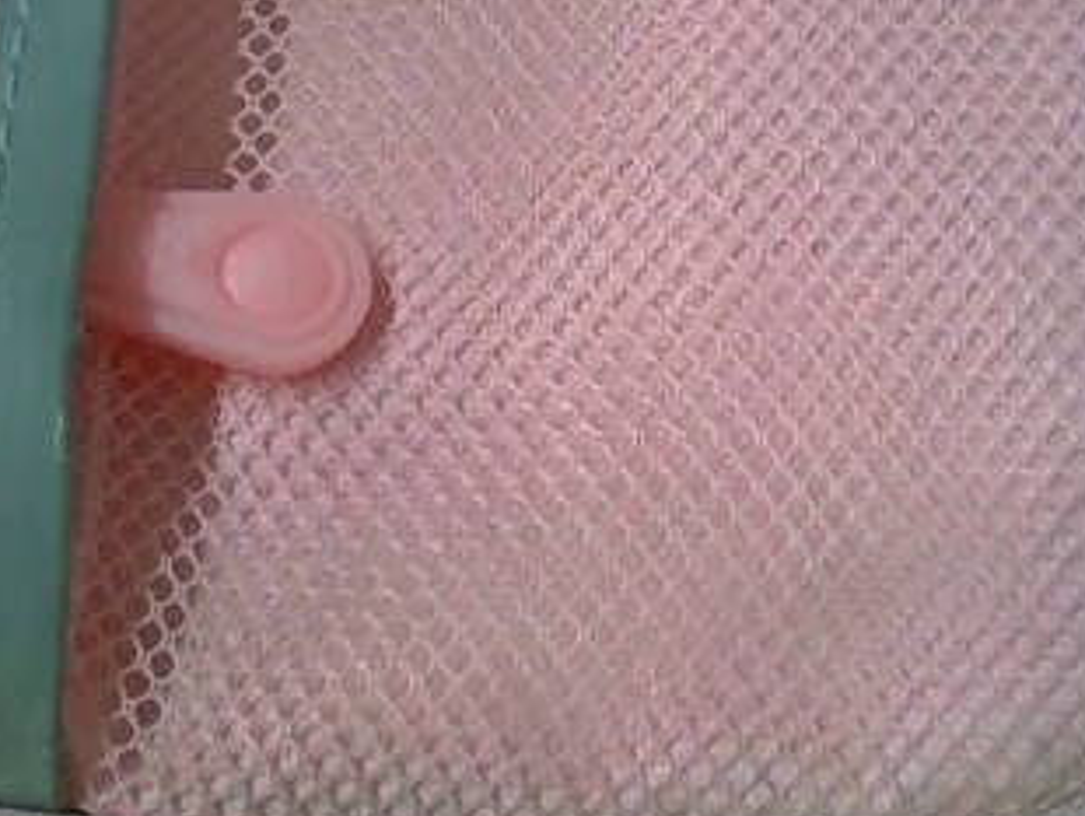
### Of right or left, which half of the picture lacks the grey-green strip?
A) left
B) right
B)

### If a curtain were drawn across the photo starting from the right edge, would the grey-green strip be hidden before the centre is?
A) yes
B) no
B)

